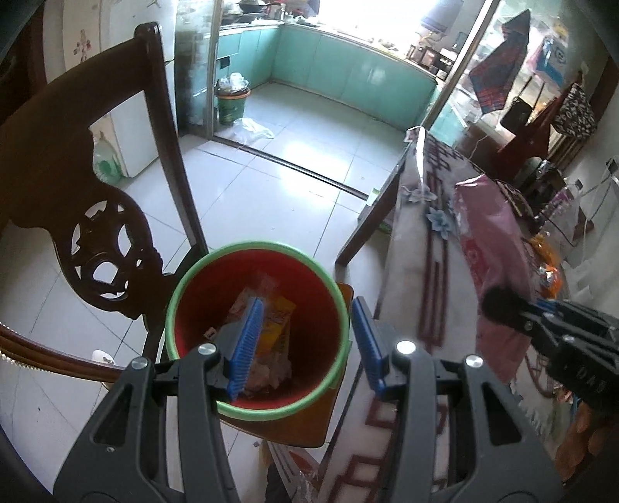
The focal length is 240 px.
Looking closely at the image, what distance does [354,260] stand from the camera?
1.197 m

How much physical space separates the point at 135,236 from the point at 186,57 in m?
1.451

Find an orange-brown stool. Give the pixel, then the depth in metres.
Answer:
(302,425), 0.396 metres

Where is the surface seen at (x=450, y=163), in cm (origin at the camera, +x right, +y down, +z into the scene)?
(36.7, -20.3, 51.2)

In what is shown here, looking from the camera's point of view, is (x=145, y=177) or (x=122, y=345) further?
(x=145, y=177)

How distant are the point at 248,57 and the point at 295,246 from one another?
1790 mm

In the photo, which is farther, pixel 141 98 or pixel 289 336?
pixel 141 98

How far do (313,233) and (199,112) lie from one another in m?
1.153

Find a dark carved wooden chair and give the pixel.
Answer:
(96, 231)

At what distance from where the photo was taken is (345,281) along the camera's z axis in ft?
3.674

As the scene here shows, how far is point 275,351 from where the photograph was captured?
0.385 metres

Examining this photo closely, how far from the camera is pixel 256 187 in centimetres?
131.7

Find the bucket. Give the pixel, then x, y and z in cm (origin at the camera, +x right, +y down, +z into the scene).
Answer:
(255, 245), at (-7.7, 0.5, 34.1)

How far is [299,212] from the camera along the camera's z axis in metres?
1.286

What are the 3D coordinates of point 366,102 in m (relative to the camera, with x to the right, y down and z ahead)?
(0.624, -1.505, 2.199)

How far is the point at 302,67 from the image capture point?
2075 mm

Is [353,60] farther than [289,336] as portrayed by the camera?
Yes

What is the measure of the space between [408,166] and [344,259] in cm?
68.9

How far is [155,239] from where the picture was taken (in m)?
1.002

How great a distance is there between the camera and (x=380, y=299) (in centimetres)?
30.4
